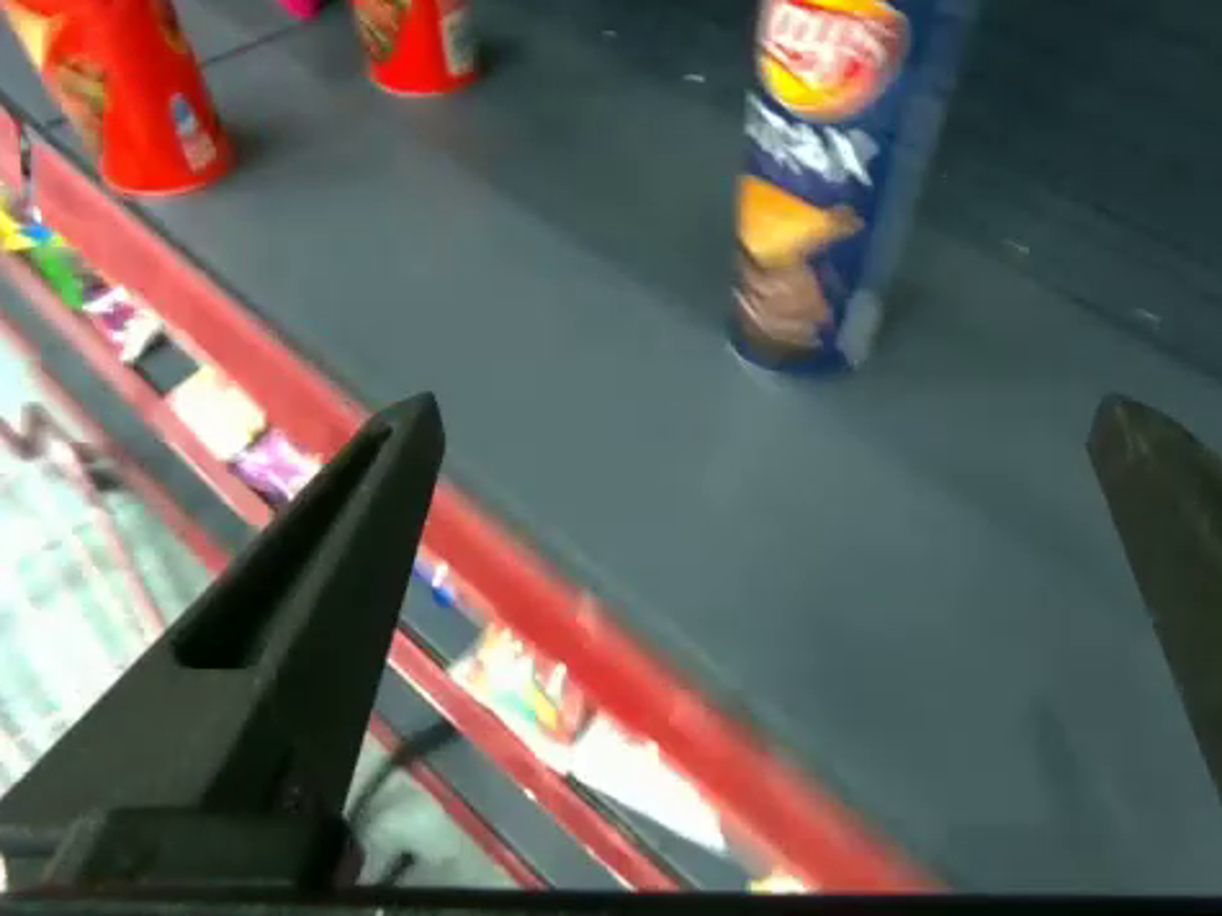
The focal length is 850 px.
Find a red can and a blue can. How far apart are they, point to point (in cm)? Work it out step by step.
Red can: pixel (418, 39), depth: about 47.4 cm
Blue can: pixel (857, 45), depth: about 25.1 cm
Gap in the image plane: about 23.4 cm
Depth gap = 47.4 - 25.1 = 22.3 cm
Straight-line distance = sqrt(gap in the image plane^2 + depth gap^2) = sqrt(23.4^2 + 22.3^2) = 32.3 cm
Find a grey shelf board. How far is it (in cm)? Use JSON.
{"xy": [839, 533], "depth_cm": 35.0}
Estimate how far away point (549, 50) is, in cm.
54.6
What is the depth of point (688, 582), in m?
0.329
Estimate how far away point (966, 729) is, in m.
0.306
